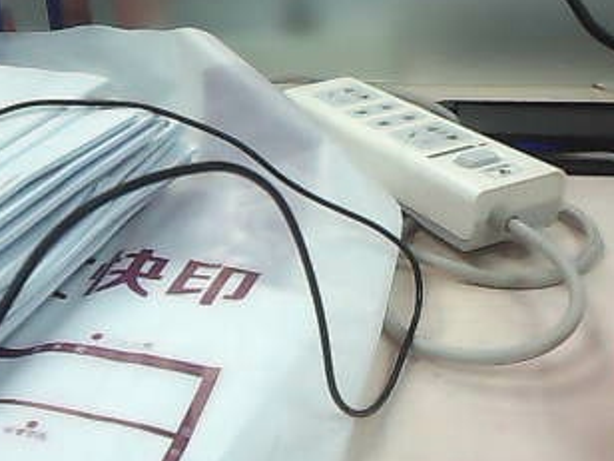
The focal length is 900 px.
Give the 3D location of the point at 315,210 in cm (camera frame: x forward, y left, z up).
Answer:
(41.6, -0.4, 0.9)

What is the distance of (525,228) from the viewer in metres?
0.421

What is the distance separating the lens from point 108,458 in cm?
29.9

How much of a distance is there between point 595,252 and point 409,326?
4.72 inches

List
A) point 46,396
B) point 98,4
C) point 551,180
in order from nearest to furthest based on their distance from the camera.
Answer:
point 46,396 < point 551,180 < point 98,4

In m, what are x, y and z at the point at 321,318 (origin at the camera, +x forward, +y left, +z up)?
(0.362, -0.006, -0.035)

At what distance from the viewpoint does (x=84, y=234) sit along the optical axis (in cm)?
37.9

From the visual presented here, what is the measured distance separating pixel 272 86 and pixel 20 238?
17.8cm

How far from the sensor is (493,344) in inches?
15.60

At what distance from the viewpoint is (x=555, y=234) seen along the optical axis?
476 millimetres

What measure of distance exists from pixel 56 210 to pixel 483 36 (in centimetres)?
39.4

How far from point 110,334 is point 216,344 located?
0.043m

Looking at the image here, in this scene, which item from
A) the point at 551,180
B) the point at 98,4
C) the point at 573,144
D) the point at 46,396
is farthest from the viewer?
the point at 98,4

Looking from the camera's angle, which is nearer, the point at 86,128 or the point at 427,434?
the point at 427,434

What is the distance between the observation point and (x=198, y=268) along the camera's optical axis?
1.293 ft

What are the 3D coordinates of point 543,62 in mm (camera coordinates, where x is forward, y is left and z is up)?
(663, -171, 122)

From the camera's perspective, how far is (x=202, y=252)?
406 mm

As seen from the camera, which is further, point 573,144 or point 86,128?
point 573,144

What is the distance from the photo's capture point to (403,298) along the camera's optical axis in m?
0.427

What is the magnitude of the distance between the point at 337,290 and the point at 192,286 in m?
0.062

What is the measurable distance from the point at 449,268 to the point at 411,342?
6.5 centimetres

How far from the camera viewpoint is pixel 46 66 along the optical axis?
511mm

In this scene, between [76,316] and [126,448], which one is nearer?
[126,448]
